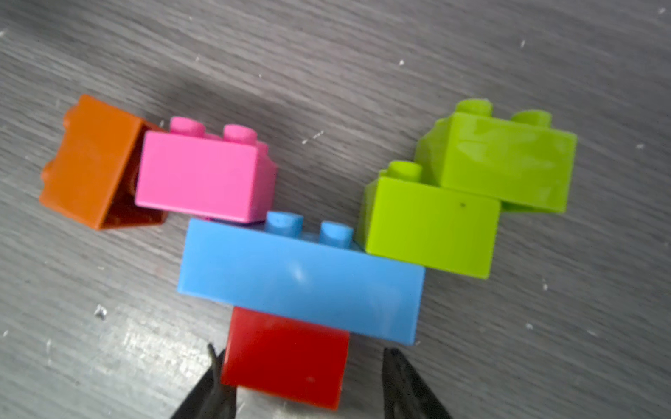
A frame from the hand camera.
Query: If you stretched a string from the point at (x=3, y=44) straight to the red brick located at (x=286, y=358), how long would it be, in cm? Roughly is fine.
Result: I get 16 cm.
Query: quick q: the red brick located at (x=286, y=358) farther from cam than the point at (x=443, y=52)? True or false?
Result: false
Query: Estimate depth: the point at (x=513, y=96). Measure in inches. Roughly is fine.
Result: About 4 in.
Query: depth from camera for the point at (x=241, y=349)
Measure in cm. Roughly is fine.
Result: Roughly 8 cm.
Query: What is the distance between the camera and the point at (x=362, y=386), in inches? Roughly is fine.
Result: Around 4 in.
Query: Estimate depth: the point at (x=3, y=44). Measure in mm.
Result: It's 106 mm away.
